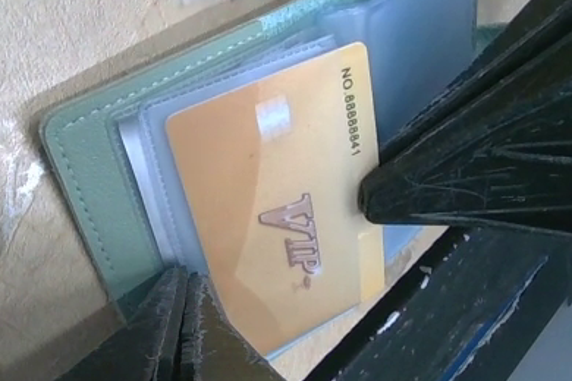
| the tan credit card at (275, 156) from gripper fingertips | 4 cm |
